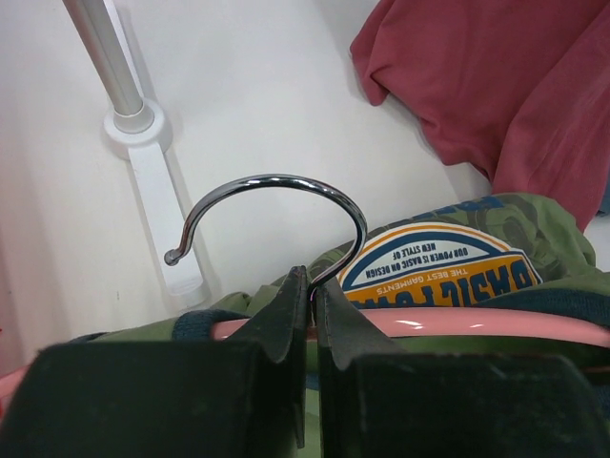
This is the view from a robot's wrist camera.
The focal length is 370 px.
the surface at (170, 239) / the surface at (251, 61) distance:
237 mm.
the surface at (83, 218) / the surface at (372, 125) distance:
301 mm.
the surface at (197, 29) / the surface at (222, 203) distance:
239 mm.
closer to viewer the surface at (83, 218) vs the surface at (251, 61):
The surface at (83, 218).
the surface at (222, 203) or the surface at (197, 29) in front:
The surface at (222, 203).
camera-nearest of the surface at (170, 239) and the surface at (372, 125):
The surface at (170, 239).
